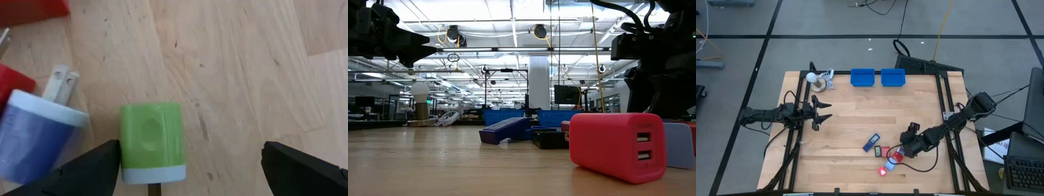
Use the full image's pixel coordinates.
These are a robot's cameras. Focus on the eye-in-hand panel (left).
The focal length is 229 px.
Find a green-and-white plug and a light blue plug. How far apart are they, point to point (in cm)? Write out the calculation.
Green-and-white plug: pixel (152, 144), depth ≈ 9.9 cm
Light blue plug: pixel (30, 136), depth ≈ 9.0 cm
Offset in the image plane ≈ 4.8 cm
Depth offset = 9.9 - 9.0 = 0.9 cm
Distance = sqrt(offset in the image plane^2 + depth offset^2) = sqrt(4.8^2 + 0.9^2) = 4.9 cm
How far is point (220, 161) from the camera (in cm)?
12.8
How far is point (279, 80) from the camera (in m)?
0.139
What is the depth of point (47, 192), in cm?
5.8
